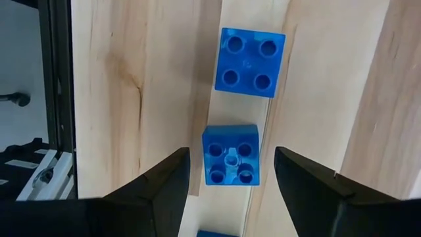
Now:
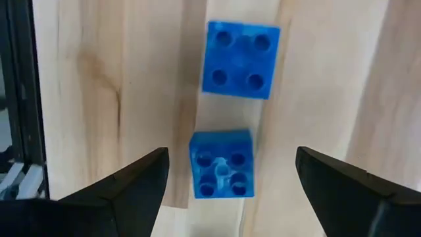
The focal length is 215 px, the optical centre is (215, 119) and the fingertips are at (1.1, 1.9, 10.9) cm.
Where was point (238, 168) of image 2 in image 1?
[245, 158]
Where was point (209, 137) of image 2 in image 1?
[220, 130]
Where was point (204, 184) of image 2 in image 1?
[215, 171]
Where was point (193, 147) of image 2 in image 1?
[205, 139]
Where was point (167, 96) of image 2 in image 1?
[183, 93]
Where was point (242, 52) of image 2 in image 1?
[251, 55]
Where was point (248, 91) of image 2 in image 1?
[256, 90]
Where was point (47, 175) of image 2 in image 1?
[76, 161]
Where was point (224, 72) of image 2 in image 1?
[235, 72]
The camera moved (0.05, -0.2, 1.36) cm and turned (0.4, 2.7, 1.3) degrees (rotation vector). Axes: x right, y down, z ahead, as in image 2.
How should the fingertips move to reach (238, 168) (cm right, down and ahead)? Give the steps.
In image 1: (245, 158)
Lens distortion: small
With the camera's turn undone = (245, 158) rotated by (-0.4, -2.7, -1.3) degrees = (236, 159)
Shift in y = 159 − 168 = -9 px, too small to triangulate
Depth by eye ≈ 10.4 cm
Right of the camera = (x − centre x) × depth / focal length = (238 − 215) × 10.4 / 215 = 1.1 cm
Down from the camera = (y − centre y) × depth / focal length = (168 − 119) × 10.4 / 215 = 2.4 cm
Offset = (right, down, depth) − fingertips = (1.1, 2.4, 10.4) − (1.1, 1.9, 10.9) = (0.0, 0.5, -0.5) cm
Between the fingers? yes
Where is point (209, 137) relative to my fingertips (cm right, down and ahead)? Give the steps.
In image 1: (220, 130)
Lens distortion: small
With the camera's turn undone = (220, 130) rotated by (-0.4, -2.7, -1.3) degrees = (210, 132)
Shift in y = 132 − 137 = -5 px, too small to triangulate
Depth by eye ≈ 11.3 cm
Right of the camera = (x − centre x) × depth / focal length = (209 − 215) × 11.3 / 215 = -0.3 cm
Down from the camera = (y − centre y) × depth / focal length = (137 − 119) × 11.3 / 215 = 0.9 cm
Offset = (right, down, depth) − fingertips = (-0.3, 0.9, 11.3) − (1.1, 1.9, 10.9) = (-1.4, -1.0, 0.4) cm
Between the fingers? maybe
